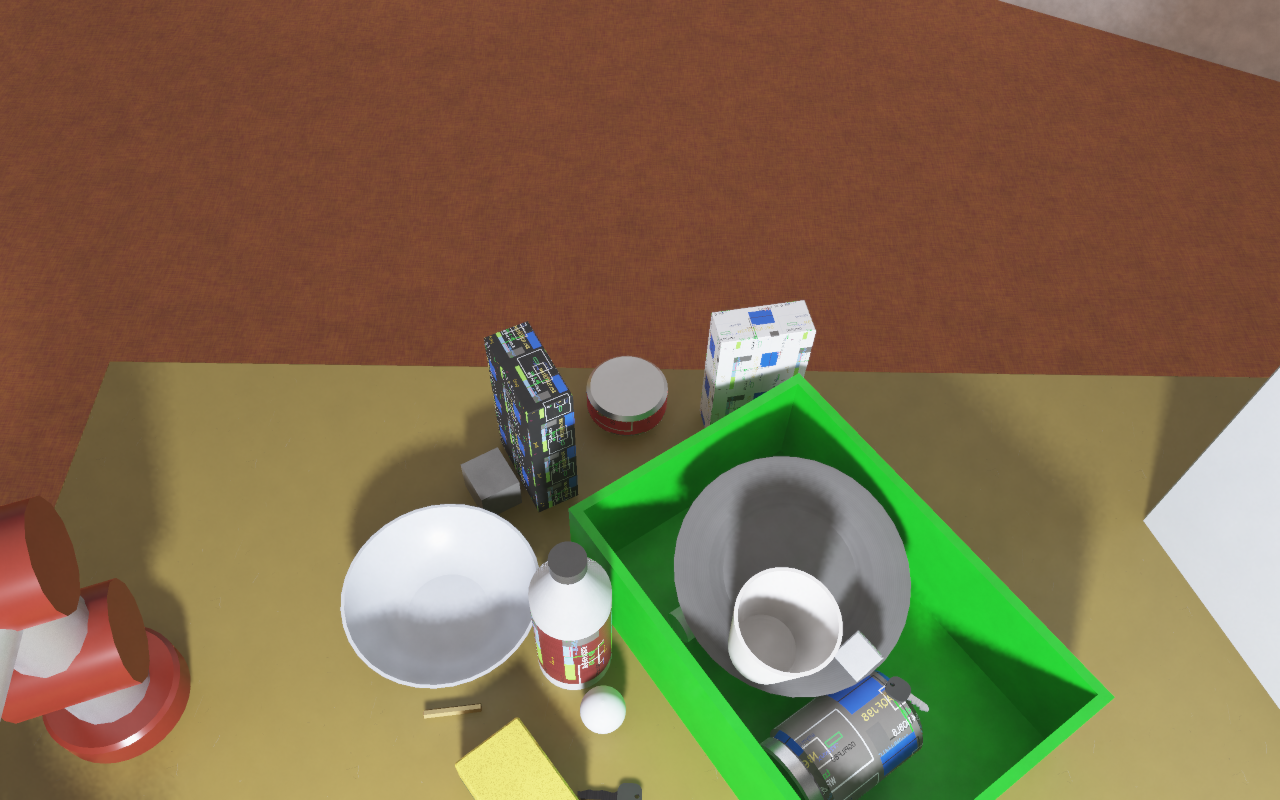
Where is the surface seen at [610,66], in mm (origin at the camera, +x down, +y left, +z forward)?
(-878, 78, 2672)

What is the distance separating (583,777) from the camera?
86.1 cm

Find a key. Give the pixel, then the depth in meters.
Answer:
(903, 692), 0.821 meters

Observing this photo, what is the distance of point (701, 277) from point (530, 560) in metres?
1.406

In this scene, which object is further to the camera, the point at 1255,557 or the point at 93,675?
the point at 1255,557

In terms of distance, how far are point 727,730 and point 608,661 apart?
0.155m

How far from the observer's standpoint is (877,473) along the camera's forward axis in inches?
35.90

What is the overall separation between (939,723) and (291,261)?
180.7 centimetres

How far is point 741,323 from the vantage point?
942 mm

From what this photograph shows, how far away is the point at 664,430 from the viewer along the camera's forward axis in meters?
1.067

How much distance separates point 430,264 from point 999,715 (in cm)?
167.0

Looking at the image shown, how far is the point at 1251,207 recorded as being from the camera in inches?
95.25

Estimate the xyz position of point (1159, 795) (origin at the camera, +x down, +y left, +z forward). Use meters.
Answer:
(0.337, -0.442, 0.863)

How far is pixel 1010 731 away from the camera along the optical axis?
889 millimetres

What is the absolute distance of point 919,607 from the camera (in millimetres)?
954

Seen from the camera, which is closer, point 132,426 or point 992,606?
point 992,606

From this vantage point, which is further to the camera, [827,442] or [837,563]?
[827,442]

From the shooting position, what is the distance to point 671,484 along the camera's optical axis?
946 millimetres

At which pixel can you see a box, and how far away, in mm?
[533, 415], 871 mm
